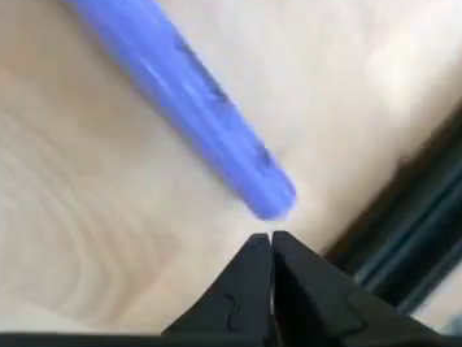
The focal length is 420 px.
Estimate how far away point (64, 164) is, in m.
0.117
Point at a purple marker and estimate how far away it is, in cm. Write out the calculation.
Pixel: (158, 64)
Edges: (138, 87), (187, 43)
Apparent span = √((187 - 138)² + (87 - 43)²) = 66 px
Physical span ≈ 1.8 cm
Depth = focal length × physical span / apparent span = 420 × 1.8 / 66 = 11.5 cm
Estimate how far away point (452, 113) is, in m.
0.192
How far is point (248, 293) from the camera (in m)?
0.071
